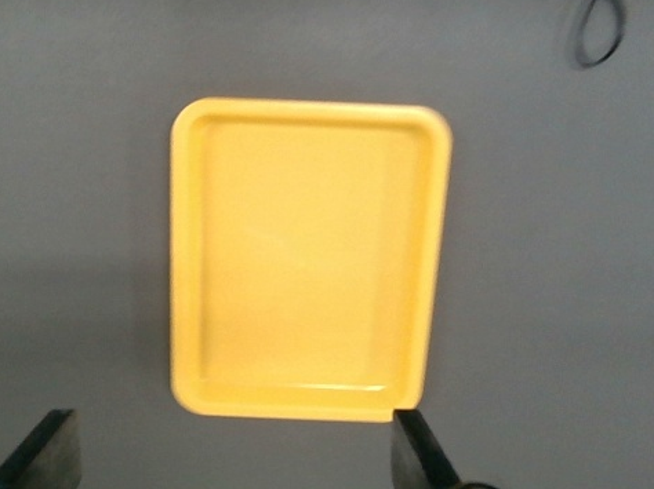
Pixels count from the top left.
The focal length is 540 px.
the yellow tray width (real):
0.267 m
